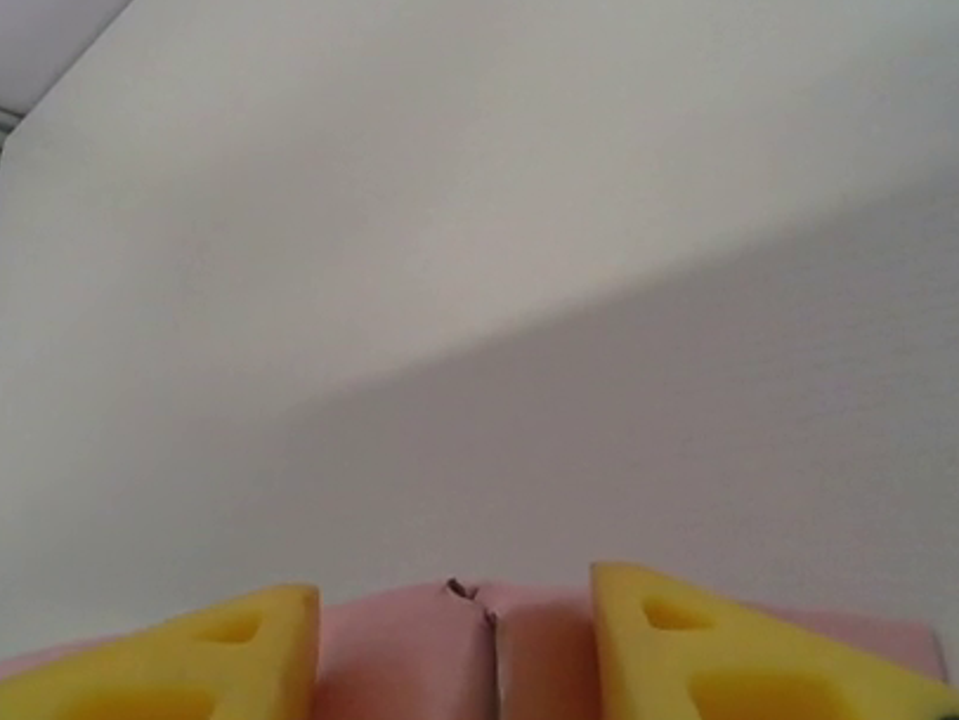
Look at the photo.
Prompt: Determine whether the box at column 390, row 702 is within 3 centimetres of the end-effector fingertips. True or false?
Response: true

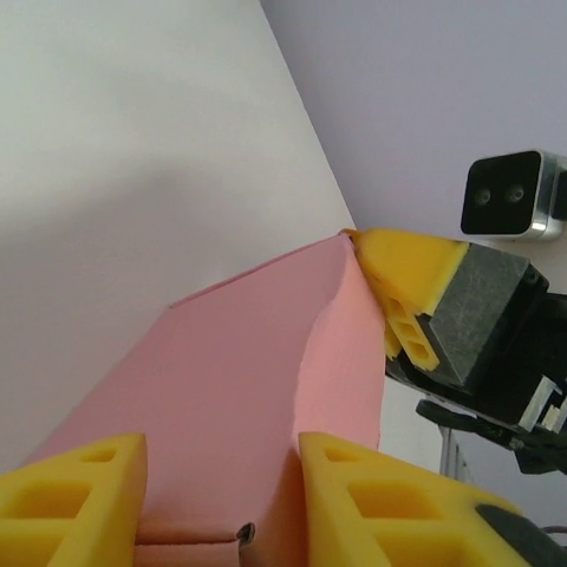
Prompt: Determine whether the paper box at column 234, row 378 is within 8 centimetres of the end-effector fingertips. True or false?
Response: true

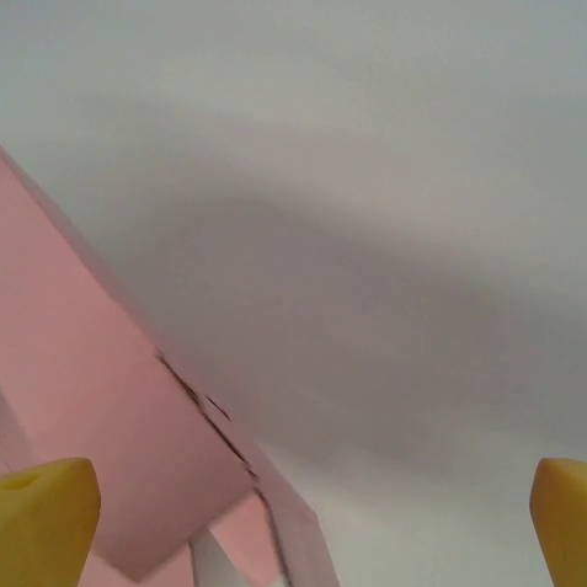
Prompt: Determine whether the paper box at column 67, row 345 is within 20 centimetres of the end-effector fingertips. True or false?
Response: true

